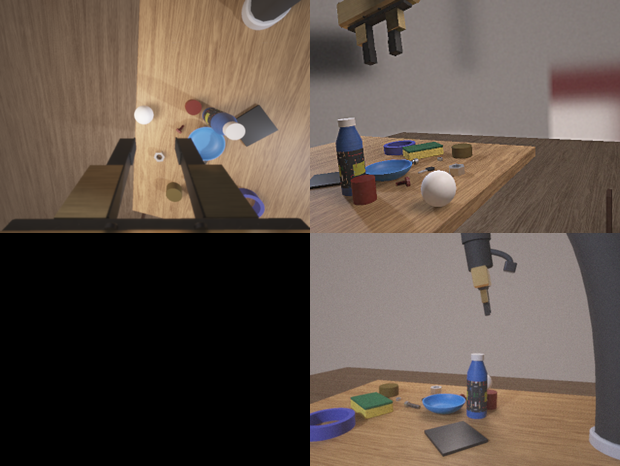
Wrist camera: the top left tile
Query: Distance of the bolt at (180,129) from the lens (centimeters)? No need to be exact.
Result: Roughly 34 cm.
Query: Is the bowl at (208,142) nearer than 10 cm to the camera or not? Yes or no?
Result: No.
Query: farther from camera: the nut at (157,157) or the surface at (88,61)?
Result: The surface at (88,61).
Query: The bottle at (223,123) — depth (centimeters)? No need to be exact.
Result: Roughly 21 cm.
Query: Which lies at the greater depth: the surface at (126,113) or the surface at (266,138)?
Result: The surface at (126,113).
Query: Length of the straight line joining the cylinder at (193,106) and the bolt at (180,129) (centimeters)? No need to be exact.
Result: Roughly 8 cm.
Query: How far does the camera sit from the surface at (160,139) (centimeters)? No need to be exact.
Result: Roughly 37 cm.
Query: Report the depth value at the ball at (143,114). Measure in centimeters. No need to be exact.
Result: Roughly 31 cm.
